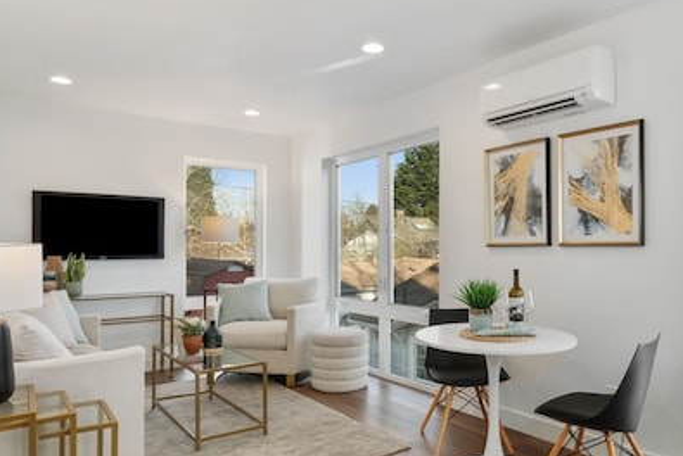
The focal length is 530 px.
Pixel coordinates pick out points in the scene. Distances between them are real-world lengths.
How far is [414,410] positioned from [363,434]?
2.12 feet

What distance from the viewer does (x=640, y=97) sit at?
2.77 metres

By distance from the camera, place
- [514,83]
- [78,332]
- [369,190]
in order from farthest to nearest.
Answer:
[369,190] → [78,332] → [514,83]

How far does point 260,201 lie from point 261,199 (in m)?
0.03

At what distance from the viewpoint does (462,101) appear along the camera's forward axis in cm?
393

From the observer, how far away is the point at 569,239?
3110 mm

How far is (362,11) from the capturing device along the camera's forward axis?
9.74 feet

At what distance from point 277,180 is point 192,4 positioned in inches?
131

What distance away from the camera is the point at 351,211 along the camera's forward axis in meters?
5.54

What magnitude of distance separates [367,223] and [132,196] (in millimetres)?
2291

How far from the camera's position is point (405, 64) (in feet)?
12.4

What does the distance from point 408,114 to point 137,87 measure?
2197 millimetres

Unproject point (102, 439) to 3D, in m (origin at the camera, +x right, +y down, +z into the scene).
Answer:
(-1.01, 0.91, 2.37)

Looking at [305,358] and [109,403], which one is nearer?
[109,403]

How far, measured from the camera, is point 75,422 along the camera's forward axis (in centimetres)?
214

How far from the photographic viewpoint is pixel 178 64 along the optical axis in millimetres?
3941

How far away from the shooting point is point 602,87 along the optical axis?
9.34ft

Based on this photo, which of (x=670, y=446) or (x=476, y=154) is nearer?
(x=670, y=446)

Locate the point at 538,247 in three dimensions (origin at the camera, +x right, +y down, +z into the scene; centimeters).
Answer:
(127, 13, 331)

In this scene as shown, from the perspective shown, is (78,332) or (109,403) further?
(78,332)

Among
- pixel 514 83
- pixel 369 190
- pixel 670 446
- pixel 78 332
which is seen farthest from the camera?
pixel 369 190

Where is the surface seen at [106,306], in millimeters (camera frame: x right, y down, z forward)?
(-2189, 749, 5254)

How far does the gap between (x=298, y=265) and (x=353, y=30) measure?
328 cm
